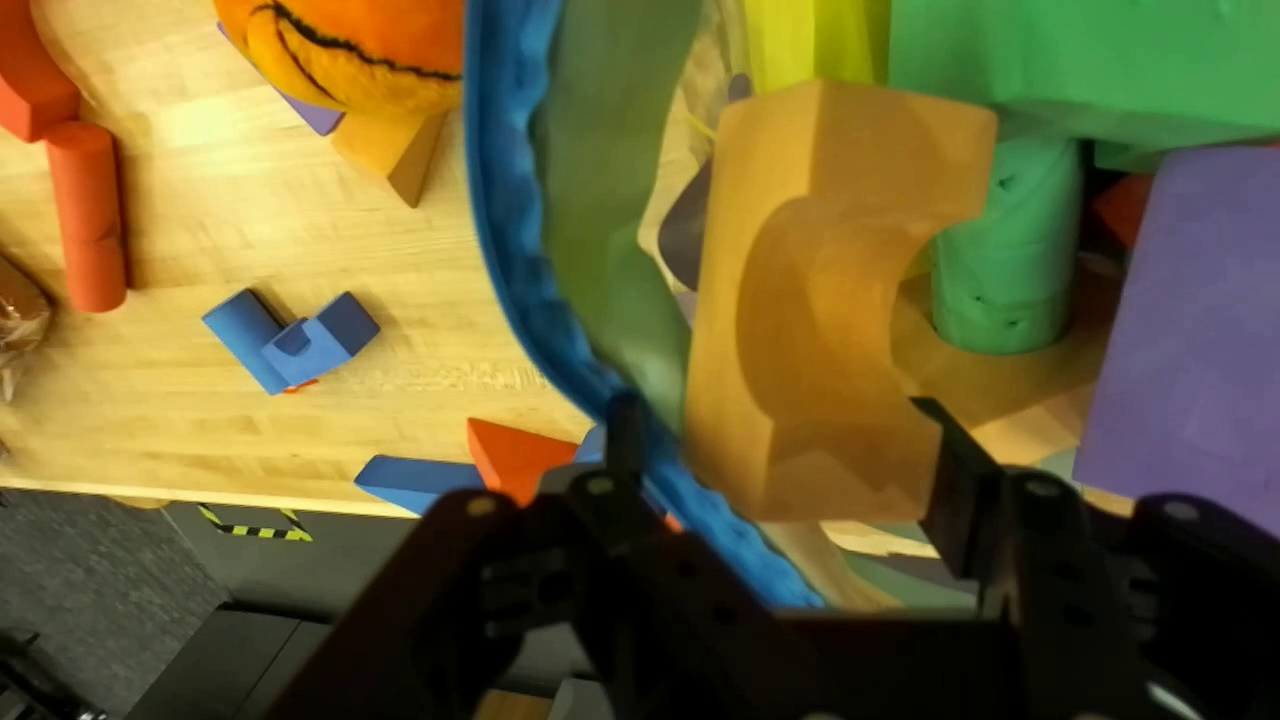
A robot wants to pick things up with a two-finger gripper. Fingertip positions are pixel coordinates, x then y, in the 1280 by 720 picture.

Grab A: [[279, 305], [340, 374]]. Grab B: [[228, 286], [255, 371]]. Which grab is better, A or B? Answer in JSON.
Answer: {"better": "A", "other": "slips"}

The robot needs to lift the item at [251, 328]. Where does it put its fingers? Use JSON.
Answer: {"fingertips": [[276, 296], [339, 383]]}

